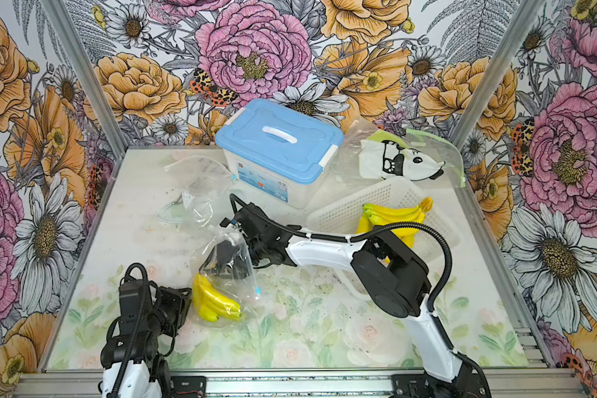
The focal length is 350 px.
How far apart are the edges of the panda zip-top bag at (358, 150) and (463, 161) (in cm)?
32.3
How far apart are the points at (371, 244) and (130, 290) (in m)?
0.450
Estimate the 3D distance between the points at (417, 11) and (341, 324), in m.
0.830
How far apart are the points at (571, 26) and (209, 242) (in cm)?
96.0
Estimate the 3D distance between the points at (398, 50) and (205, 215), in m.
0.722
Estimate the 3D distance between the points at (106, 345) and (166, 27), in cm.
78.3
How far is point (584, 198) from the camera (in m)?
0.758
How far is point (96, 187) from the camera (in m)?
1.120
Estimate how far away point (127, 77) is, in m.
1.062
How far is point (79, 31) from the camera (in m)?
0.950
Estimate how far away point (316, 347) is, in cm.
82.0
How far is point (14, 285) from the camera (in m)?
0.760
